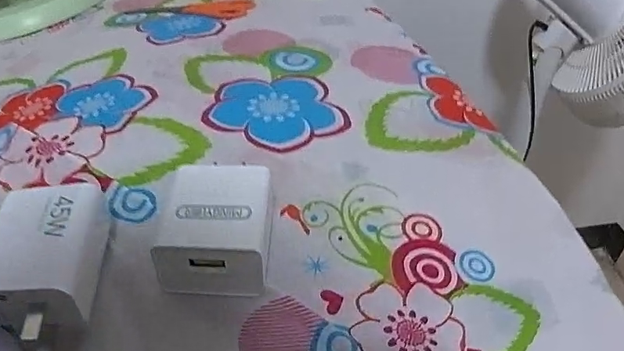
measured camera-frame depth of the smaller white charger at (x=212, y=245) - 6.3 inches
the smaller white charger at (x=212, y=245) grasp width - 1.6 inches
